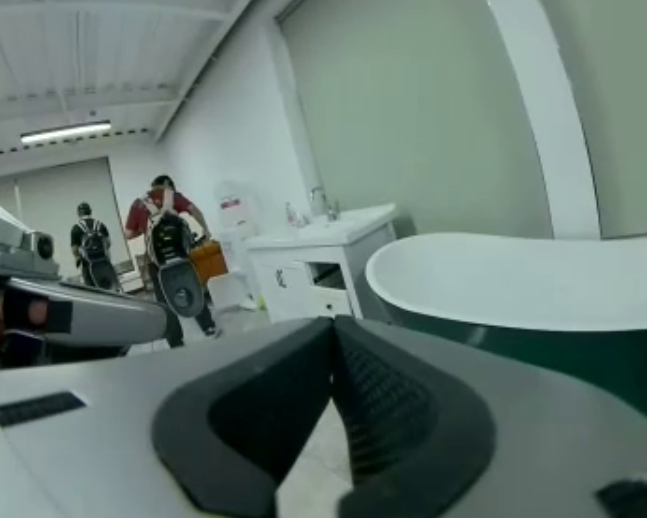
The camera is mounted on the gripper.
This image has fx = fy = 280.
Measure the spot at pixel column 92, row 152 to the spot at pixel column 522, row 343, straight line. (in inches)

227

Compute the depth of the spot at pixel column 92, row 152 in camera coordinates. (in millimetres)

3828

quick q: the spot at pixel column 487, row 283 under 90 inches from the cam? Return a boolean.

True

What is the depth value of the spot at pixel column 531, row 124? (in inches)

36

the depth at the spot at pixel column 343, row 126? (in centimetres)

178

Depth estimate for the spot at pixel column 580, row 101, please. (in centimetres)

83

